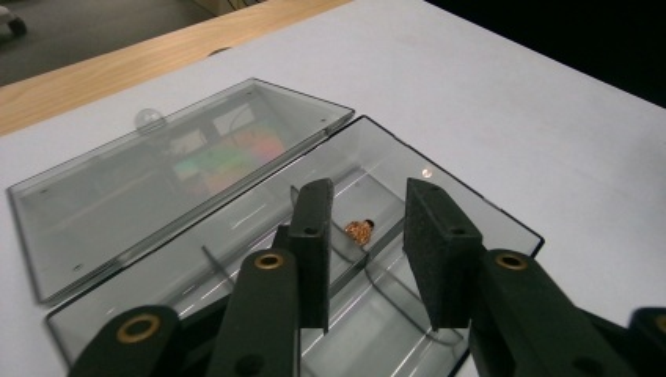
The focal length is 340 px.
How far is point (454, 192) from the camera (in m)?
0.19
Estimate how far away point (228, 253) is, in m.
0.19
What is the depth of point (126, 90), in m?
0.28
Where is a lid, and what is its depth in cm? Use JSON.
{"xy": [157, 181], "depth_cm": 22.0}
